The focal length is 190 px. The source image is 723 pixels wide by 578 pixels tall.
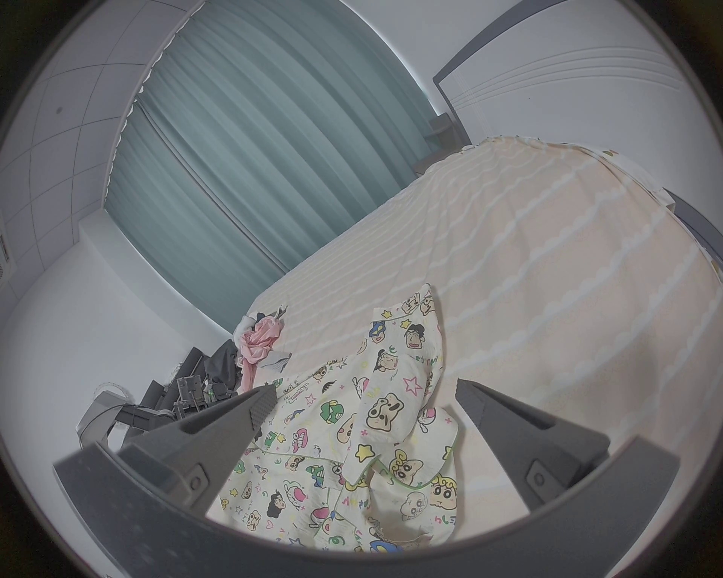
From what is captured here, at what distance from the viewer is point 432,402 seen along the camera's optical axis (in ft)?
0.79

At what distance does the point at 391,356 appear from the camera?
0.32 m

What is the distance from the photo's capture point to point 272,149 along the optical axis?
1.14 metres

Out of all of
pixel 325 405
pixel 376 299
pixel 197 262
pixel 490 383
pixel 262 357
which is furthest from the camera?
pixel 197 262

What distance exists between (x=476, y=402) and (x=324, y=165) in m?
1.50

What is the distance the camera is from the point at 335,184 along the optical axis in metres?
1.30

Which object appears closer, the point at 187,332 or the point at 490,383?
the point at 490,383

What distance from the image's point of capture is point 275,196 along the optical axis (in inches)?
53.22

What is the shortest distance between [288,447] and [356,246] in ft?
2.56

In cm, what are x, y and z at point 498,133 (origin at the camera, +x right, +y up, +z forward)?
(58.3, 66.3, 57.3)

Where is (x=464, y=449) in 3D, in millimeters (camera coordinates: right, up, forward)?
(121, -186, 169)

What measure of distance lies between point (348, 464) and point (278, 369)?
17.39 inches

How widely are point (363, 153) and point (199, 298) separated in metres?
2.49

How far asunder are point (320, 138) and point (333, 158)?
167mm

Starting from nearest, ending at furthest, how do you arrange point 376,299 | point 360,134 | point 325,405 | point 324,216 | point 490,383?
point 490,383 → point 325,405 → point 376,299 → point 360,134 → point 324,216

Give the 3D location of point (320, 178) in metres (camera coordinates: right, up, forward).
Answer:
(-0.290, 0.803, 1.275)

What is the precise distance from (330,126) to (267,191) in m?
0.67

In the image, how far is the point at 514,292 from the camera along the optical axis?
0.758 feet

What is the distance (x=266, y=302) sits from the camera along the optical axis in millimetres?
1255

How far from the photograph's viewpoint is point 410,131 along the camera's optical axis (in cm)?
112.5

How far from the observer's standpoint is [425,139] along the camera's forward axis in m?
1.15

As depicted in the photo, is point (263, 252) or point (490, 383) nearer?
point (490, 383)

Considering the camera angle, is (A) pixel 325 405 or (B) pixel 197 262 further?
(B) pixel 197 262
